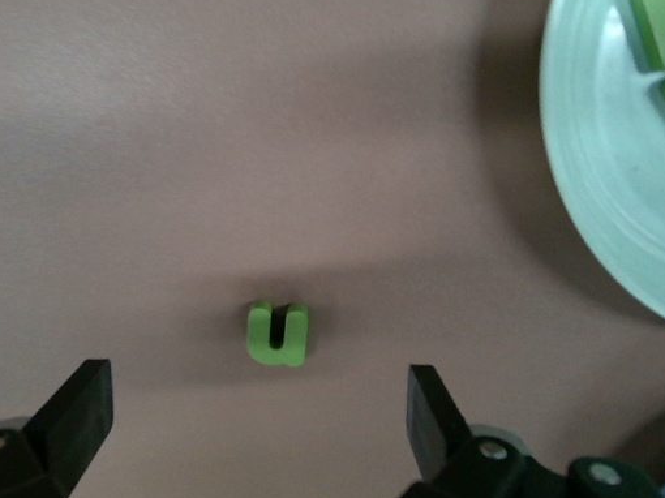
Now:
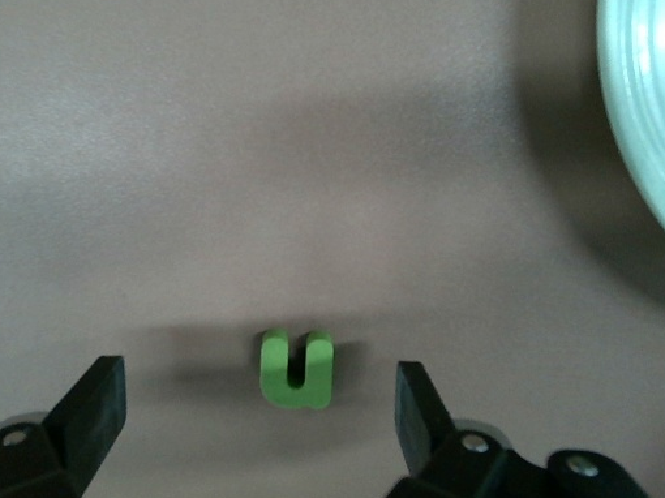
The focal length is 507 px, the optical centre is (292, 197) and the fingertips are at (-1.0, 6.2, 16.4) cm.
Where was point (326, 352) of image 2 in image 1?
[303, 321]
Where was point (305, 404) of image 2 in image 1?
[283, 362]
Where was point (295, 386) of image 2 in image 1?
[275, 347]
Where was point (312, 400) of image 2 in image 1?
[289, 359]
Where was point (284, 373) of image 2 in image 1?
[267, 336]
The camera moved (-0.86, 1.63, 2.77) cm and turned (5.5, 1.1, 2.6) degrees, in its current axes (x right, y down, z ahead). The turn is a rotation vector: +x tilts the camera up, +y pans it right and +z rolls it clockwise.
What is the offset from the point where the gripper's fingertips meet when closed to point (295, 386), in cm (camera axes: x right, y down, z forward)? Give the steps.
In image 1: (275, 347)
Lens distortion: small
Without the rotation = (275, 347) rotated by (-5.5, -1.1, -2.6) degrees = (273, 403)
Shift in x = 273 - 295 = -22 px
Pixels from centre = 273 - 292 = -19 px
Depth = (focal length * move right - pixels from centre * move ahead) / shift = (507 * (-0.86) - (-19) * 2.77) / (-22) = (-436.02 - (-52.63)) / (-22) = -383.39 / (-22) = 17.4 cm
Right of the camera = (x - centre x) * depth / focal length = (295 - 292) * 17.4 / 507 = 0.1 cm
Down from the camera = (y - centre y) * depth / focal length = (386 - 197) * 17.4 / 507 = 6.5 cm
Offset = (right, down, depth) - fingertips = (0.1, 6.5, 17.4) - (-1.0, 6.2, 16.4) = (1.1, 0.3, 1.0) cm
If I closed now, would that point be between the fingertips? maybe
